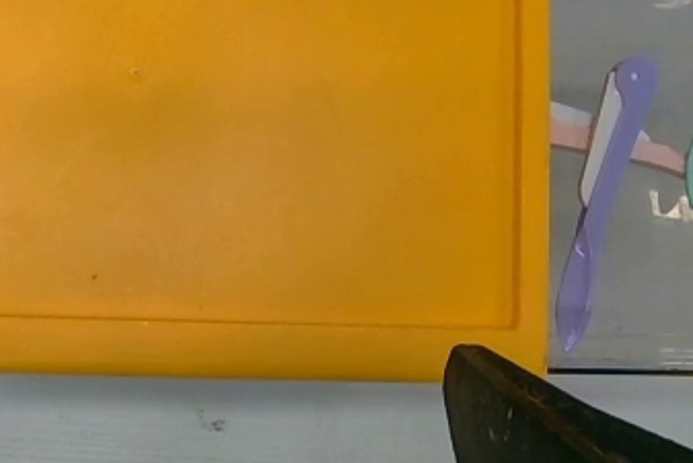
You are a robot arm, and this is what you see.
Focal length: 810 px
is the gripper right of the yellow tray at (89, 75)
Yes.
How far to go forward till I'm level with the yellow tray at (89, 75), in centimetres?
Around 9.5 centimetres forward.
